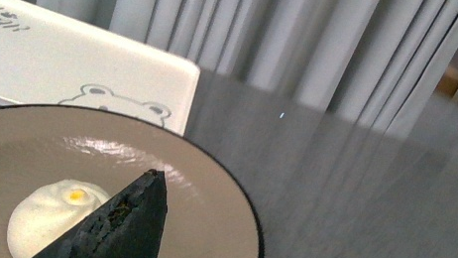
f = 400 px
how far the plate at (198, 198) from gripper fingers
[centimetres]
22.1 centimetres
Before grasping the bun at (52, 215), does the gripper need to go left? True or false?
true
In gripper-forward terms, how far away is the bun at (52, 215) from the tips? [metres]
0.072 metres
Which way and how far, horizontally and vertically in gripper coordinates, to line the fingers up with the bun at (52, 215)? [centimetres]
left by 13.3 centimetres and down by 9.1 centimetres
